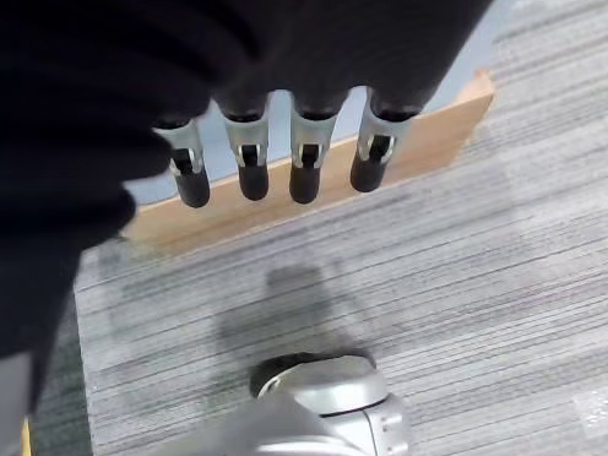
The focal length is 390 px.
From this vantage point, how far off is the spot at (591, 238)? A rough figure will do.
approx. 0.60 meters
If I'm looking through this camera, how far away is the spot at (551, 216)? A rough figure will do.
approx. 0.61 meters
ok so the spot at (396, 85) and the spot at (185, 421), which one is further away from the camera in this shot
the spot at (185, 421)
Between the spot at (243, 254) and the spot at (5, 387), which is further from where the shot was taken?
the spot at (243, 254)
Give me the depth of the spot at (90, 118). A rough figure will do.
approx. 0.05 meters
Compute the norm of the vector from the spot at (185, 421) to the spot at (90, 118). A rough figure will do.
approx. 0.58 meters
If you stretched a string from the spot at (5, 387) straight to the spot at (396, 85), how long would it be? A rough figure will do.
approx. 0.12 meters
